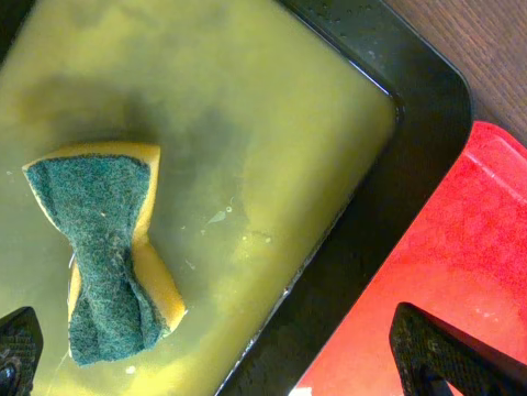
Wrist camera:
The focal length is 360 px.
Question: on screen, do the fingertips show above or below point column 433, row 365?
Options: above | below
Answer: above

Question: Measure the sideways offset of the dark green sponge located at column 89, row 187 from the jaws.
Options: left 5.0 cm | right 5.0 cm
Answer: left 5.0 cm

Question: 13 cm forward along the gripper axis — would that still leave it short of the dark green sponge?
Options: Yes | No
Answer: No

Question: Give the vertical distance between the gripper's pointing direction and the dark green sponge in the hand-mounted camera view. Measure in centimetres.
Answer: Up 1.5 cm

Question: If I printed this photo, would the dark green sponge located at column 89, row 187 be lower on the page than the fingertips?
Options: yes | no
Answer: no

